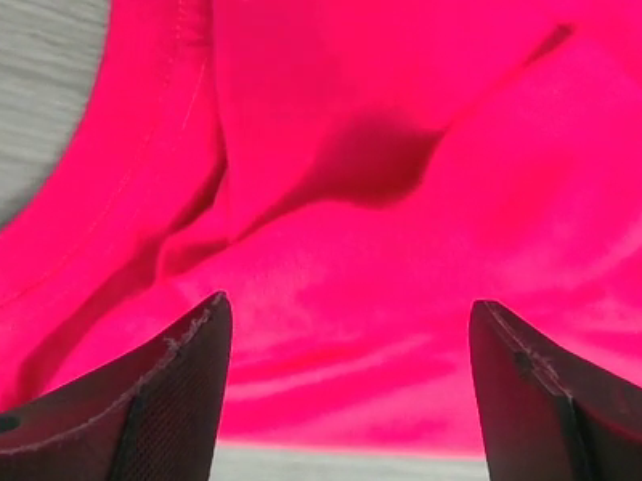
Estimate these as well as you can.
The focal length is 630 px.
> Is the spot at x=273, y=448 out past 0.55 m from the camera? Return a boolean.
False
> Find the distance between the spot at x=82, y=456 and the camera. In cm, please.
7.0
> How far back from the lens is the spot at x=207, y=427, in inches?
5.0
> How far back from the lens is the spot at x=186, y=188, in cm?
19.5
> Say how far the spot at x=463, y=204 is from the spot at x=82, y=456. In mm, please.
164
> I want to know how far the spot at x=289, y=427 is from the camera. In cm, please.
25.6
